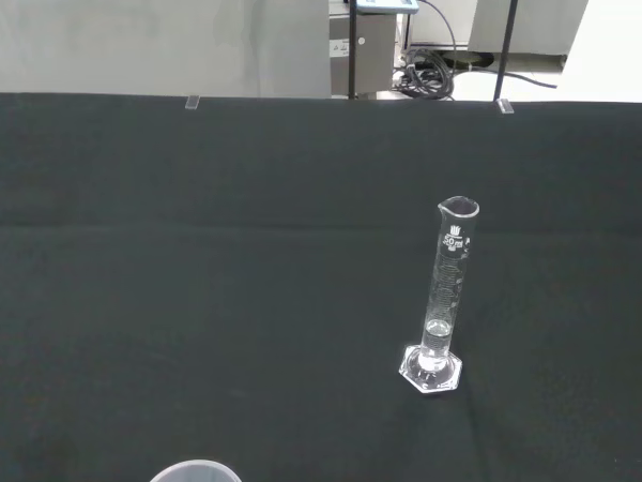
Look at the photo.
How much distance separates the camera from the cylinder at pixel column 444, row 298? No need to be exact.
Close to 2 ft.
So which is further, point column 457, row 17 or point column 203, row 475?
Point column 457, row 17 is more distant.
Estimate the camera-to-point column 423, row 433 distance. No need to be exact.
2 ft, roughly.
